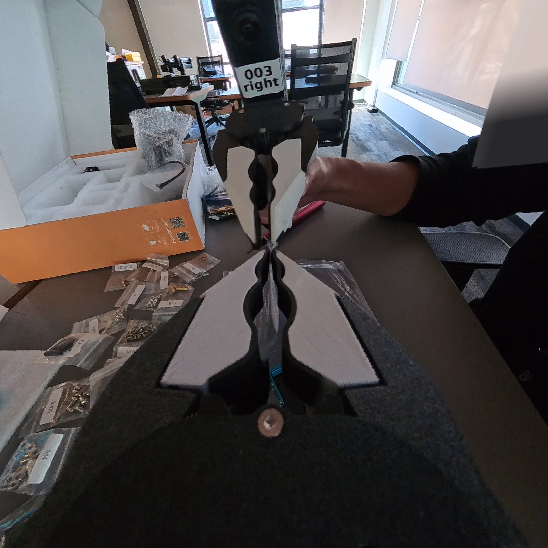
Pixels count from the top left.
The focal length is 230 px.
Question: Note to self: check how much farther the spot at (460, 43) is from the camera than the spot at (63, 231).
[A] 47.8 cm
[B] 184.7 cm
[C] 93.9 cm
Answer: [B] 184.7 cm

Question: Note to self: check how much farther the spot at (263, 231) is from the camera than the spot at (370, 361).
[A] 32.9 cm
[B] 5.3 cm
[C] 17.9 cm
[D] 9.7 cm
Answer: [A] 32.9 cm

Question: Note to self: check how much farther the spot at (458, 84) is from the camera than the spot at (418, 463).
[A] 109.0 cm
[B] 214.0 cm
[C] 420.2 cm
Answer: [B] 214.0 cm

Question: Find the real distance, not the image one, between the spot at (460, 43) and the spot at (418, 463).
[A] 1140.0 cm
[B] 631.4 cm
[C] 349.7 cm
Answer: [C] 349.7 cm

